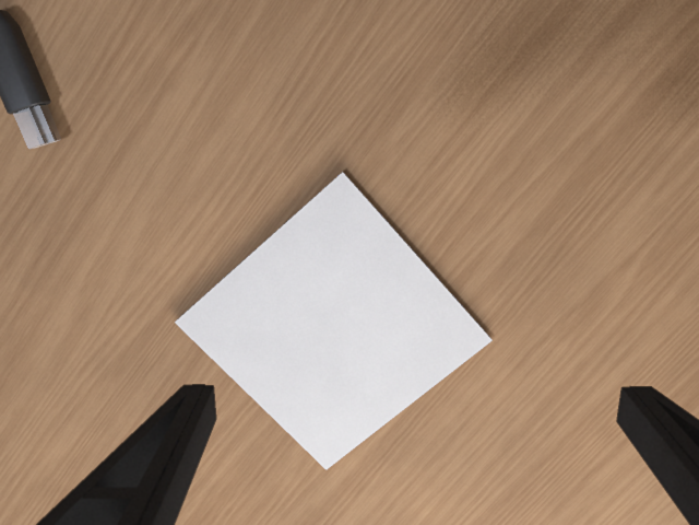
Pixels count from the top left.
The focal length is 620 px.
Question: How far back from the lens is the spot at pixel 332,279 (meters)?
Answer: 0.274 meters

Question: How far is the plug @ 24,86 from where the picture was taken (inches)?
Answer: 9.6 inches

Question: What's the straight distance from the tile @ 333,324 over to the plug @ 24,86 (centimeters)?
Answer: 15.8 centimeters

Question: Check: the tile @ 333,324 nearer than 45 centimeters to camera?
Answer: Yes

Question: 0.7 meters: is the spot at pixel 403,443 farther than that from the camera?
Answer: No

